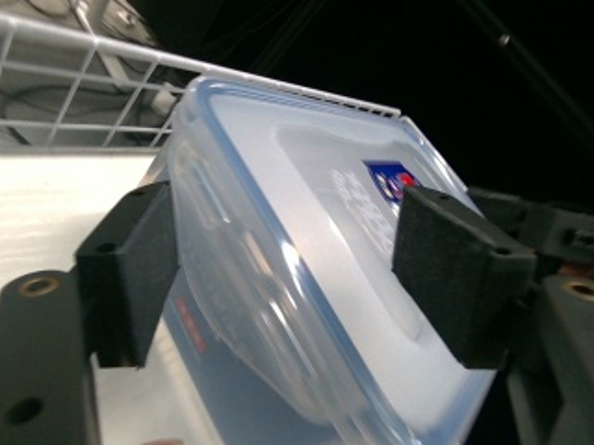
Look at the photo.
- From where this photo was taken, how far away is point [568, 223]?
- 22.3 cm
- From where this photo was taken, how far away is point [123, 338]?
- 7.4 cm
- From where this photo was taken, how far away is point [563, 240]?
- 22.6 cm
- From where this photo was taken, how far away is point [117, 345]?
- 7.5 cm
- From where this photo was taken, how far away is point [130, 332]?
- 7.4 cm
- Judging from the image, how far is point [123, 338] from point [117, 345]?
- 0.2 cm
